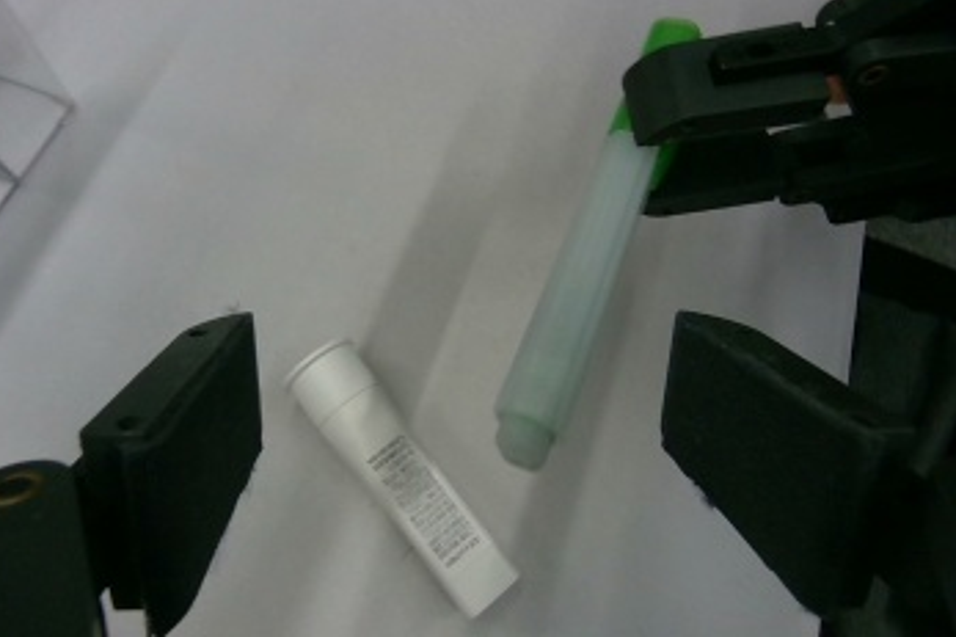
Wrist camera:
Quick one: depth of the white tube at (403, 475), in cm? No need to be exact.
18
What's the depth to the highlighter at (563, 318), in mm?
126
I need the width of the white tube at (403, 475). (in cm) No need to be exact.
2
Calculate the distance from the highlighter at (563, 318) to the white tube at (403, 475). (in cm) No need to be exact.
8
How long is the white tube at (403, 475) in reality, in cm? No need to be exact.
9
